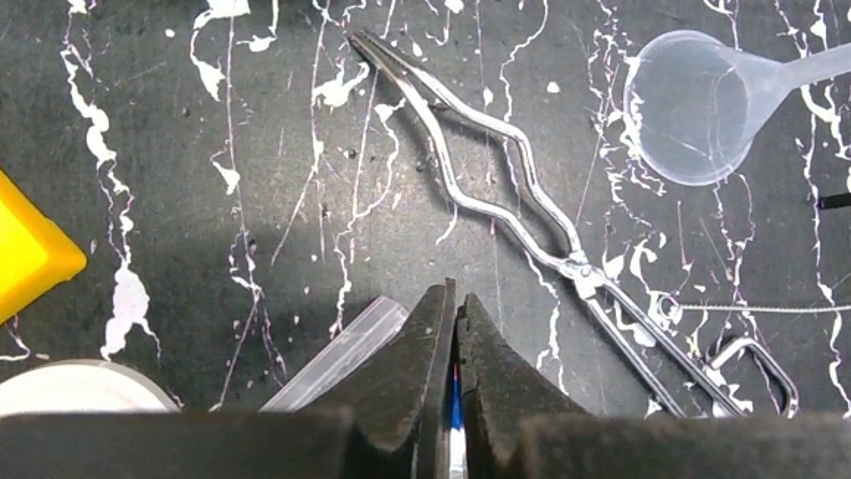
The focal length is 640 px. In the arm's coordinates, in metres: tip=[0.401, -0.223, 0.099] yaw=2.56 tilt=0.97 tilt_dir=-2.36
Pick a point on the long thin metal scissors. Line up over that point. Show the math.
Long thin metal scissors: pixel (394, 63)
Spot straight below the gripper: (391, 291)
Gap right in the picture ~ -0.003 m
Gap up in the picture ~ 0.077 m
Picture right, in the arm's axes = (cos(yaw), sin(yaw)) = (cos(2.56), sin(2.56)) = (-0.836, 0.549)
Picture up, in the arm's axes = (-sin(yaw), cos(yaw)) = (-0.549, -0.836)
Move = gap right * picture right + gap up * picture up = -0.003 * (-0.836, 0.549) + 0.077 * (-0.549, -0.836) = (-0.040, -0.066) m
New position = tip + move = (0.401, -0.223) + (-0.040, -0.066) = (0.361, -0.289) m
Distance to move = sqrt((-0.040)**2 + (-0.066)**2) = 0.077 m
Lined up before the move (within 0.02 m)? 0.077 >= 0.02, so no
